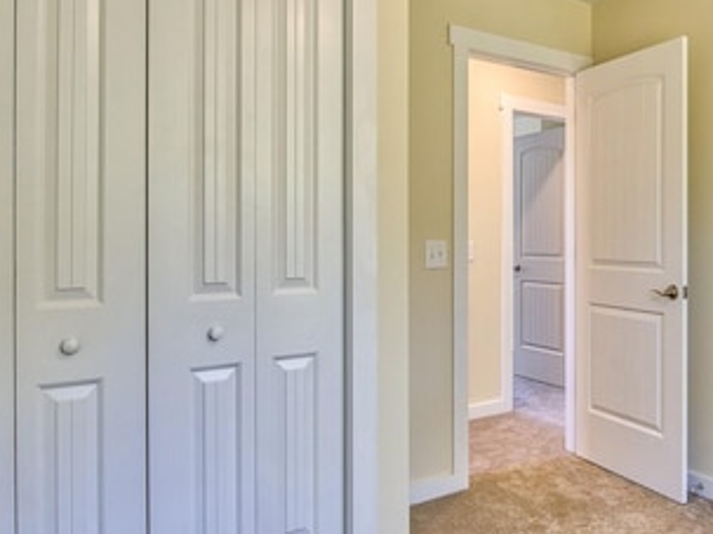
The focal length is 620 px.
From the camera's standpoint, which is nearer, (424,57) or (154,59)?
(154,59)

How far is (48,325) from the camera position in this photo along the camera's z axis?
5.51 ft

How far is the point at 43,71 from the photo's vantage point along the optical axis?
1.65 m

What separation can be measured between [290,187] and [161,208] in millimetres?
333

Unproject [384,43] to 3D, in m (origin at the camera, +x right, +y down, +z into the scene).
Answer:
(0.11, -0.69, 1.91)

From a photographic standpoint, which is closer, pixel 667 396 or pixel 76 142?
pixel 76 142

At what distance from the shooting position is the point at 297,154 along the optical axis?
6.12 ft

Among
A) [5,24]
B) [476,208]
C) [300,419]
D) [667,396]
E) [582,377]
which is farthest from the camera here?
[476,208]

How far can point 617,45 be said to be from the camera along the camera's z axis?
293cm

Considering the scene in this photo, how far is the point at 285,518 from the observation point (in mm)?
1903

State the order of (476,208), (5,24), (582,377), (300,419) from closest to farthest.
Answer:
(5,24), (300,419), (582,377), (476,208)

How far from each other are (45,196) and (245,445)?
80 cm

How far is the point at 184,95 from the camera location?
1.75 meters

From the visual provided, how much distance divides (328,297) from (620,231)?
1.58 m

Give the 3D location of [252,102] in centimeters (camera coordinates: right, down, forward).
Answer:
(-26, -46, 181)

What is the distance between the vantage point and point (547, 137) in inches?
187

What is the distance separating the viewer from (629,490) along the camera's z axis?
8.65 feet

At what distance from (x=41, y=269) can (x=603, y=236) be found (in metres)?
2.27

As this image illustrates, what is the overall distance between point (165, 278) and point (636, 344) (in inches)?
78.7

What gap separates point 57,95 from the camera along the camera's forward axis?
1661 millimetres

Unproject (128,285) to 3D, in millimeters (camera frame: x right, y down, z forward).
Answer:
(-527, 39, 1728)

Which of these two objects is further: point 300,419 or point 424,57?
point 424,57

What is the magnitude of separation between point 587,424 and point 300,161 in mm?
2100
